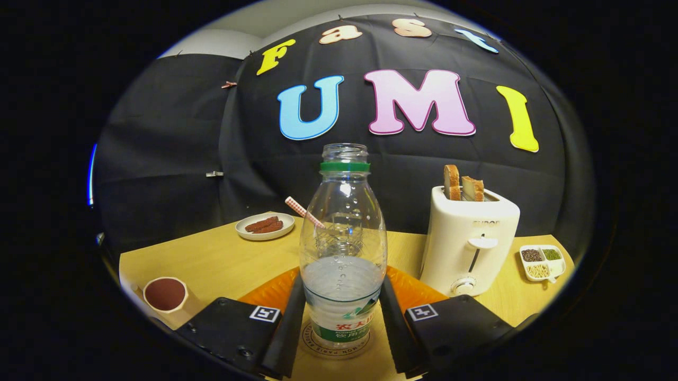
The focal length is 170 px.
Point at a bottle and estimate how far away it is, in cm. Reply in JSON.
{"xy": [342, 250], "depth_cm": 9.5}
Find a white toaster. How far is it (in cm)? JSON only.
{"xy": [472, 225], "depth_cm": 15.2}
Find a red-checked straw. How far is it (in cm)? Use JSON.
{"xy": [319, 224], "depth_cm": 9.8}
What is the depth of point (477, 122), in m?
0.356
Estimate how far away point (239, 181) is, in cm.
87.7
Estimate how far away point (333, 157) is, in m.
0.099
